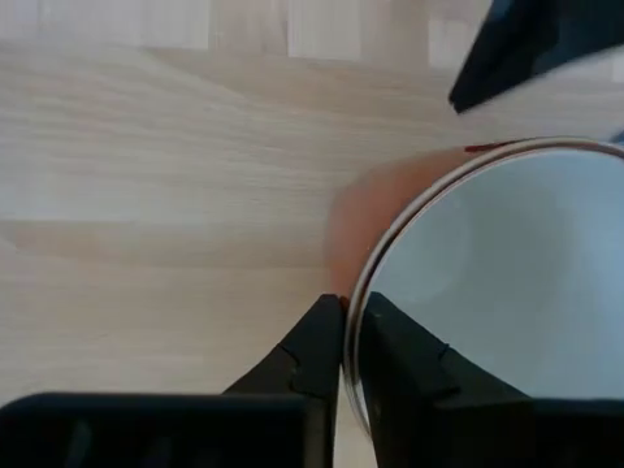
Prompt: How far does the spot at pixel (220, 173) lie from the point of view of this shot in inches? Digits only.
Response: 8.3

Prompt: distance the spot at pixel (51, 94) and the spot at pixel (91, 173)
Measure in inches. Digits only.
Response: 1.6

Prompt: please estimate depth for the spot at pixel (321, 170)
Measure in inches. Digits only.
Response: 8.7

